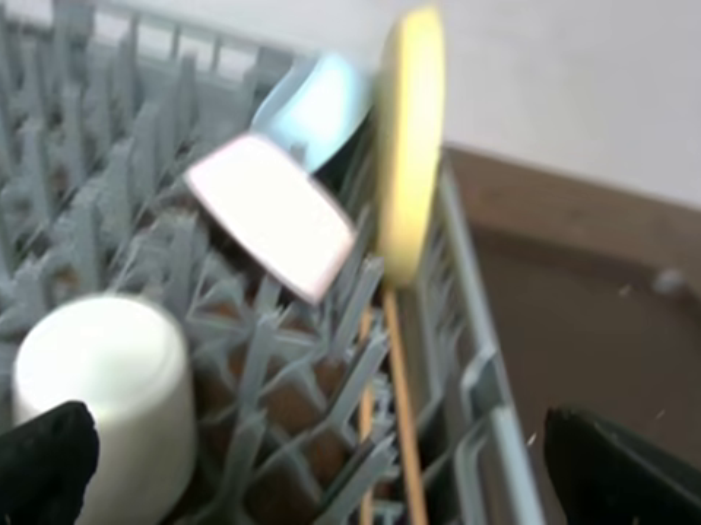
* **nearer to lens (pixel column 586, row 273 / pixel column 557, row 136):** Pixel column 586, row 273.
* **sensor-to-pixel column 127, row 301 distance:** 0.177 meters.
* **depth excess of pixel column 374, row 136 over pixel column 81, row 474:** 0.274 meters.
